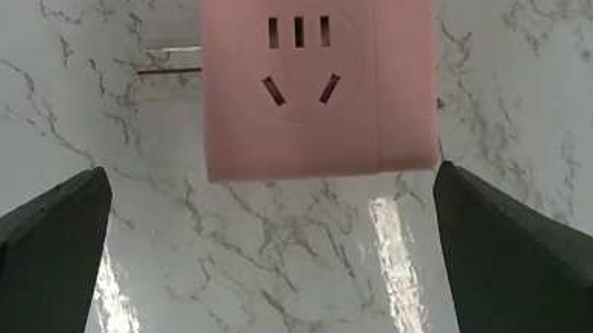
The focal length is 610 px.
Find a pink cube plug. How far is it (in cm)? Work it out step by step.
Location: (315, 60)
Edges: (202, 64), (435, 53)
Apparent size = sqrt((435 - 202)**2 + (64 - 53)**2) = 233 px
Actual size ~ 5.8 cm
Depth = focal length * actual size / apparent size = 610 * 5.8 / 233 = 15.2 cm
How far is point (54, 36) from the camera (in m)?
0.201
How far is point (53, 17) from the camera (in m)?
0.201
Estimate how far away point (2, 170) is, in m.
0.201
